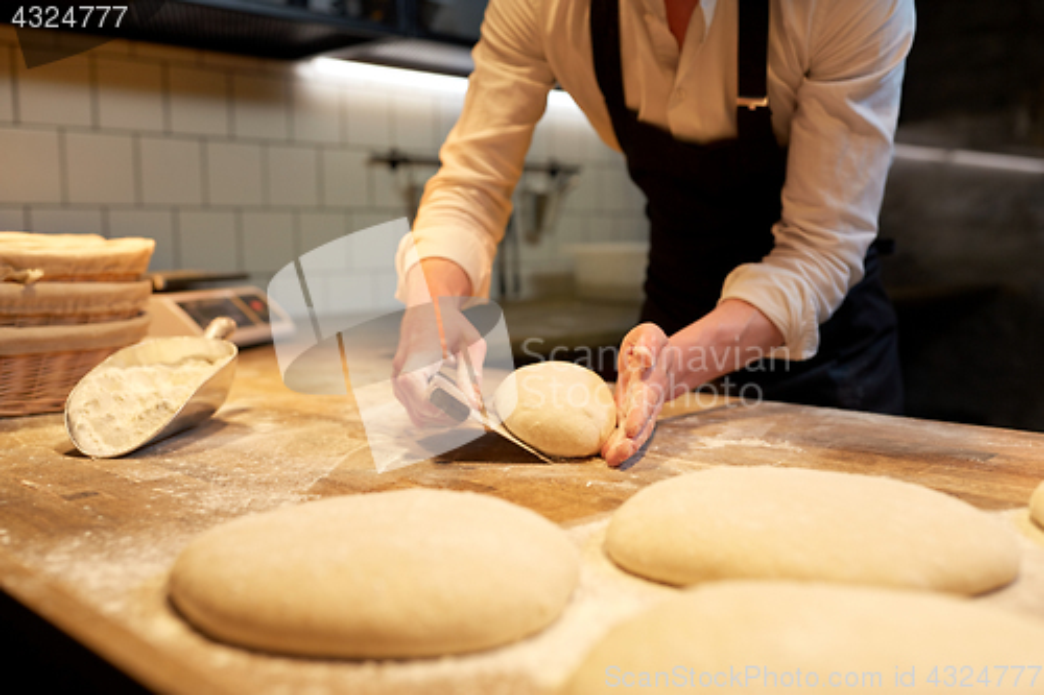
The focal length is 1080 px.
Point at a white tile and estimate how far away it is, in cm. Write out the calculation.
Pixel: (55, 92)
Endpoints: (19, 92), (88, 92)
Apparent size = 88 - 19 = 69 px
True size ≈ 14.0 cm
Distance from the camera = focal length * true size / apparent size = 1080 * 14.0 / 69 = 219.1 cm
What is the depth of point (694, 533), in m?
1.019
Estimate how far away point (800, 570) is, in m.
0.977
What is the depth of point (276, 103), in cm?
256.5
